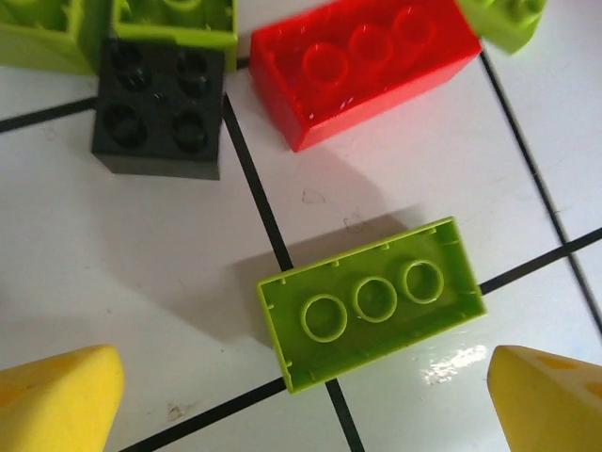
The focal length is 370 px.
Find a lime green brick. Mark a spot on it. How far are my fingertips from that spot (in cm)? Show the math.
Where the fingertips would meet: at (304, 363), depth ≈ 9.4 cm
Lime green brick: at (341, 311), depth ≈ 10.5 cm
Ahead = object depth - fingertip depth = 10.5 - 9.4 = 1.1 cm
Right of the fingertips ≈ 1.1 cm
Down from the fingertips ≈ -1.1 cm
Straight-line distance = √(ahead² + right² + down²) = √(1.1² + 1.1² + (-1.1)²) = 1.9 cm
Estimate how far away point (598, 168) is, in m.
0.143
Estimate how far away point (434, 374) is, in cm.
12.0
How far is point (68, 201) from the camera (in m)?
0.107
